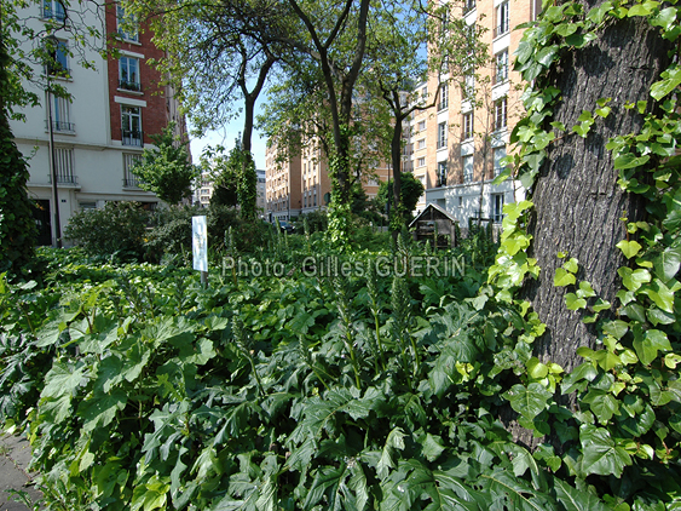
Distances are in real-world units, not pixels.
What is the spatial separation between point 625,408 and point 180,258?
7.15 m

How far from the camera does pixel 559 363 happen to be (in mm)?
1798

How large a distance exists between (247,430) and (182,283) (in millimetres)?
1474

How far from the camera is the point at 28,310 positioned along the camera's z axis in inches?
140

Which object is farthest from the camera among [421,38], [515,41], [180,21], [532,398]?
[515,41]

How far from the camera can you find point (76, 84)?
975 inches

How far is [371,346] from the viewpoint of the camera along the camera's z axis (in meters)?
1.96

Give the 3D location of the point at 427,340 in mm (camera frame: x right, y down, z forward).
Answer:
(486, 474, 2069)

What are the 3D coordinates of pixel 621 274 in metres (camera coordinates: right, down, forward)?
(1.21, 0.08, 1.60)

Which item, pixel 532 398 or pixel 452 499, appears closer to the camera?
pixel 452 499

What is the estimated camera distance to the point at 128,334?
101 inches

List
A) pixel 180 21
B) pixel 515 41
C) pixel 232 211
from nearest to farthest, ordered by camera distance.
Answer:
1. pixel 232 211
2. pixel 180 21
3. pixel 515 41

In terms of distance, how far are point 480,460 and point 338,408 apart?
2.17ft

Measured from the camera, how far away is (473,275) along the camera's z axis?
10.5 feet

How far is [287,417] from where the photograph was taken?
2.15 metres

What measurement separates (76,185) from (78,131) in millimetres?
3695

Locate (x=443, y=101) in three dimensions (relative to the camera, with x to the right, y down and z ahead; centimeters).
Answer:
(907, -1356, 3272)

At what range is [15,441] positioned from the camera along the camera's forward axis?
10.3 feet

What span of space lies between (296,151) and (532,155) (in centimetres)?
2195

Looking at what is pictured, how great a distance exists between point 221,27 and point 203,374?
11988 millimetres

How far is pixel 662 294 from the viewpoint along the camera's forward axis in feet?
4.88

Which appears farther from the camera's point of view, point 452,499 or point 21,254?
point 21,254

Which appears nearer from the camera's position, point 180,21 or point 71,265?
point 71,265
